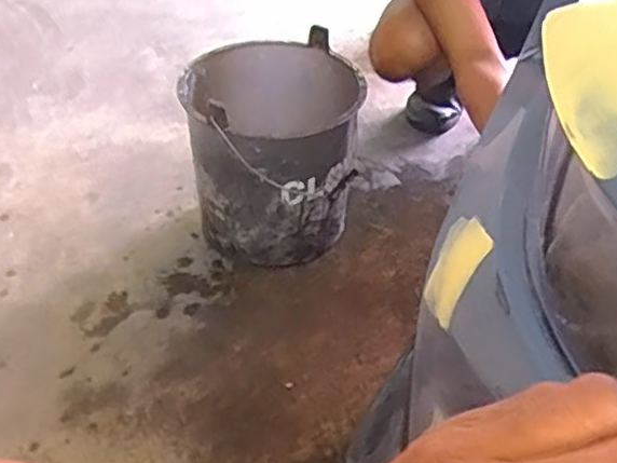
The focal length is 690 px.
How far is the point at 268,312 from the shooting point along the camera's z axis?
44.67 inches

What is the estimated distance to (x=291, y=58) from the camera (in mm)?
1200

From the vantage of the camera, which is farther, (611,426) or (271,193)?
(271,193)

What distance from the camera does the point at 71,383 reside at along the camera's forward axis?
101.9 cm

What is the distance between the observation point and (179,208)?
4.317ft

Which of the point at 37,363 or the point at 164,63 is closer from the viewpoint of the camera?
the point at 37,363

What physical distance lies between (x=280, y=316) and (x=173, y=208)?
1.098 feet

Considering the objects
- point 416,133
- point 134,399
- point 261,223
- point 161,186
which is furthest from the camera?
point 416,133

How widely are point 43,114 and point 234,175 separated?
0.725 meters

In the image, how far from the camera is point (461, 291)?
1.252 ft

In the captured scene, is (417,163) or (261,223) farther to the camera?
(417,163)

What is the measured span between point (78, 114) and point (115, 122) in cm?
9.2

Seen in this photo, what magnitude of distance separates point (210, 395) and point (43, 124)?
0.829 m

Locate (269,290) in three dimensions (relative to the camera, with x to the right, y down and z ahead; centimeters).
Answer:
(-6.7, 10.1, 116.9)

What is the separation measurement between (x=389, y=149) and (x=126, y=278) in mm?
628

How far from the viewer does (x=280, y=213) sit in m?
1.094

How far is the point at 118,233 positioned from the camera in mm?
1241

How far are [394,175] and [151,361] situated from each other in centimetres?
62.6

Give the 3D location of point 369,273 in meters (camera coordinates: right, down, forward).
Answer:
(0.107, 0.074, 1.211)

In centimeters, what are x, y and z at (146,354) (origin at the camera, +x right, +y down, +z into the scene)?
(-25.0, 19.0, 106.0)

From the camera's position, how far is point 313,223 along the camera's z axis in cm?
113.7

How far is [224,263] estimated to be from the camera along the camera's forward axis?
1.186 meters

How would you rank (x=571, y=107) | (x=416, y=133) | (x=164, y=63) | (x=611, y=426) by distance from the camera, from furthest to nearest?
(x=164, y=63), (x=416, y=133), (x=571, y=107), (x=611, y=426)
